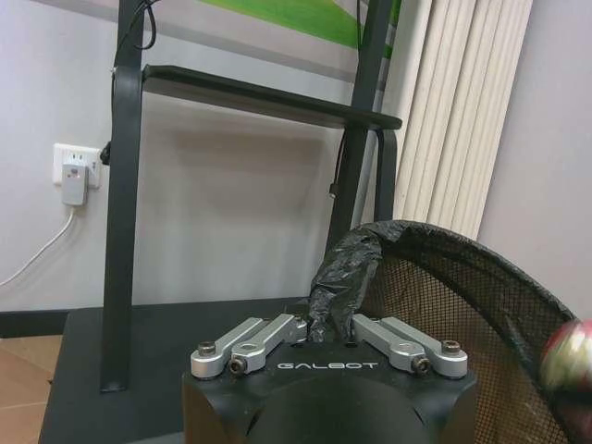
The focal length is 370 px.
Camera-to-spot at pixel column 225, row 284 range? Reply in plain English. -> I'd estimate 98 cm.
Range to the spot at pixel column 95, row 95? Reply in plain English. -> I'd estimate 75 cm.
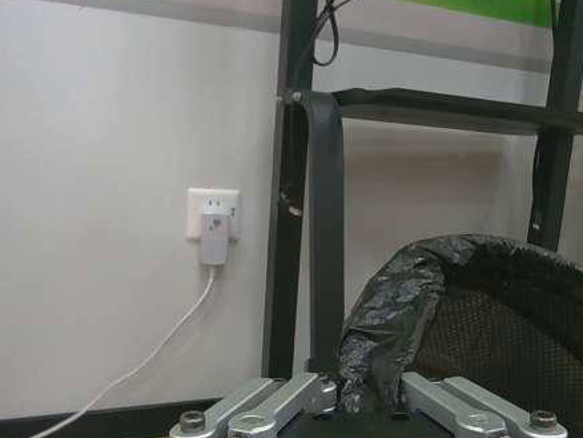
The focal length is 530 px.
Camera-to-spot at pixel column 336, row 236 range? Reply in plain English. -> I'd estimate 65 cm.
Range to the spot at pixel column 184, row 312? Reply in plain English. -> I'd estimate 90 cm.
